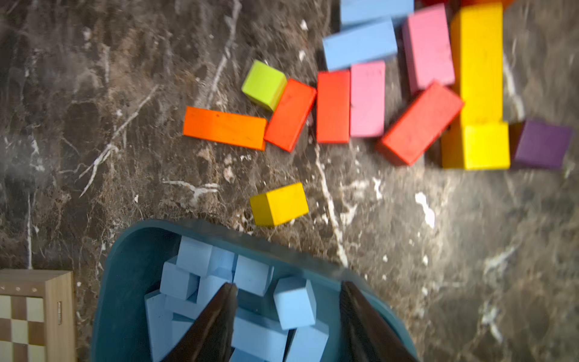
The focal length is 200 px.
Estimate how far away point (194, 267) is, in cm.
17.5
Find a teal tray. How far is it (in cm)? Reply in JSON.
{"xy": [147, 244], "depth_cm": 19.6}
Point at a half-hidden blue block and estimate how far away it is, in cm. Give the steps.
Location: (365, 44)
Opposite edges: (355, 27), (364, 62)
Size in pixels = √((364 − 355)² + (62 − 27)²) = 36 px
Actual size ≈ 3.1 cm
Depth = focal length × actual size ÷ size in pixels = 200 × 3.1 ÷ 36 = 17.2 cm
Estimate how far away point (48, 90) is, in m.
0.272
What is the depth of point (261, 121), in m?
0.199
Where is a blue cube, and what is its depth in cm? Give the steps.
Location: (254, 273)
Opposite edges: (235, 270), (270, 282)
Size in pixels = √((270 − 235)² + (282 − 270)²) = 37 px
Actual size ≈ 3.3 cm
Depth = focal length × actual size ÷ size in pixels = 200 × 3.3 ÷ 37 = 17.8 cm
